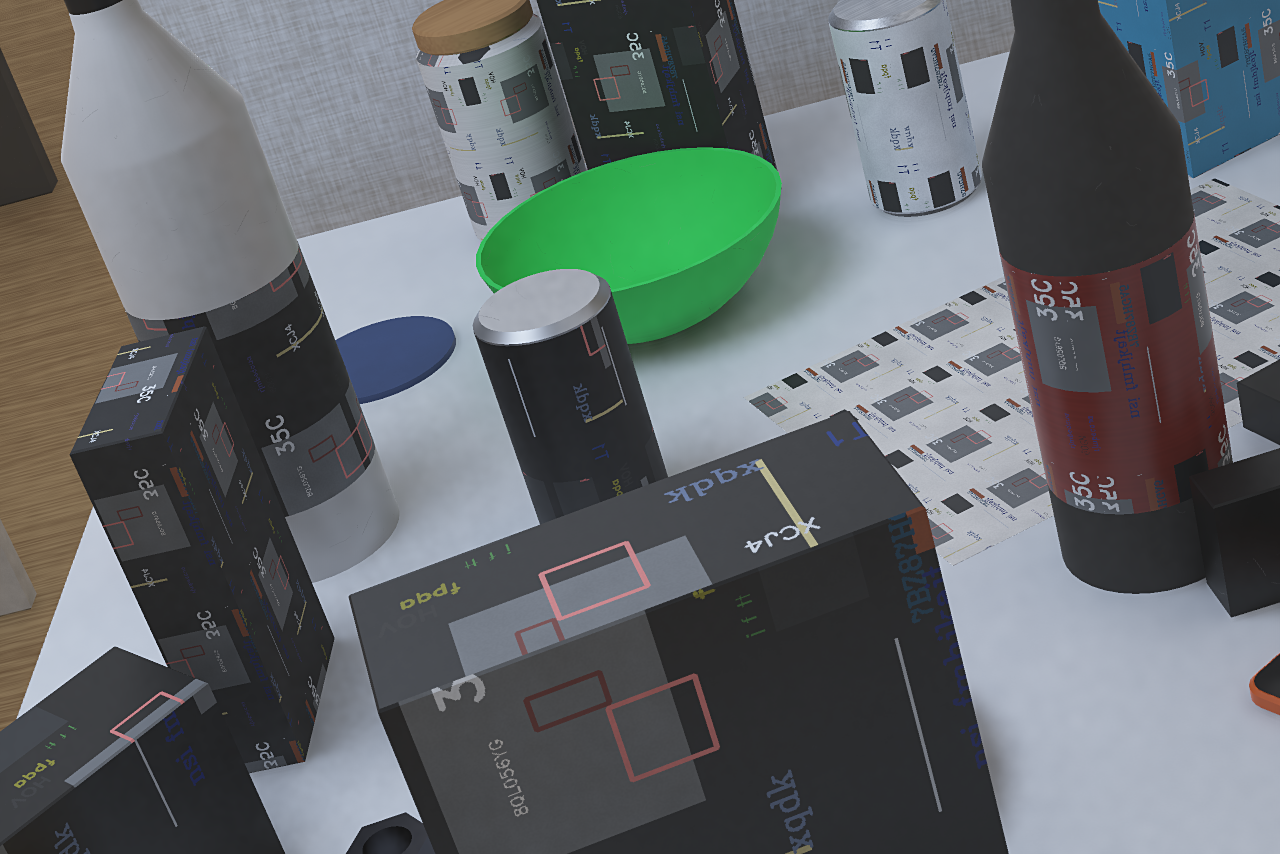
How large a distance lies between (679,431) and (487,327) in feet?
0.52

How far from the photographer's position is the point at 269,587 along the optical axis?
3.142ft

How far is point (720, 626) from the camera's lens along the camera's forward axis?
60.0 centimetres

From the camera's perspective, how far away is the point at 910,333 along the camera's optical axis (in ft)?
3.74

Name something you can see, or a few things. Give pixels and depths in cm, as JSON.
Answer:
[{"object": "can", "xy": [568, 390], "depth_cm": 99.1}, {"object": "bowl", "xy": [646, 233], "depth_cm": 129.2}]

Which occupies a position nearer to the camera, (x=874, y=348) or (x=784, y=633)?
(x=784, y=633)

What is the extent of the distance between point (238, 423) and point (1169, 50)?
54.4 cm

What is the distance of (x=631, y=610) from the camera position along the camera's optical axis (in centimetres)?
59.4

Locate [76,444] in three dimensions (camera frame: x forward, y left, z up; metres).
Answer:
(0.882, 0.227, -0.007)

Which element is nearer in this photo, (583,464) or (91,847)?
(91,847)

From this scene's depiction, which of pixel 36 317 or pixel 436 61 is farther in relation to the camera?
pixel 36 317

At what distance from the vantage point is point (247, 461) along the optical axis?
966 millimetres

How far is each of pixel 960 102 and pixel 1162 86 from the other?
112mm

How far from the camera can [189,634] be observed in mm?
921

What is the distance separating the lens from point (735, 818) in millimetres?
629

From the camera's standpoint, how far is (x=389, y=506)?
1.11m

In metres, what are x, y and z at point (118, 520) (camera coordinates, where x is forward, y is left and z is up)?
(0.893, 0.213, -0.038)

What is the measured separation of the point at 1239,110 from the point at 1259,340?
0.21 meters
